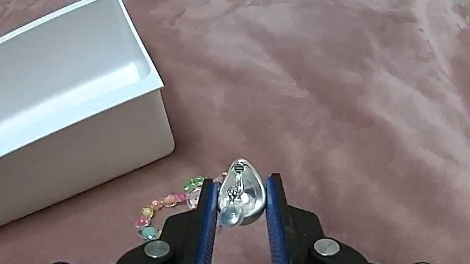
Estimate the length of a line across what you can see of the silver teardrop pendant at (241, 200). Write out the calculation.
Real size ≈ 2.6 cm
Endpoints: (239, 158), (243, 224)
Size in pixels = √((243 - 239)² + (224 - 158)²) = 66 px
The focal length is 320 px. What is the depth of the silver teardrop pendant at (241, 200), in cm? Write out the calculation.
Distance = focal length · real size / size in pixels = 320 · 2.6 / 66 = 12.6 cm
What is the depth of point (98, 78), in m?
0.369
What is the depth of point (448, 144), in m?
0.214
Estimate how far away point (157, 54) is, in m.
0.379
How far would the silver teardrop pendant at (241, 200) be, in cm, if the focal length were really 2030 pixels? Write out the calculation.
Distance = focal length · real size / size in pixels = 2030 · 2.6 / 66 = 80.0 cm
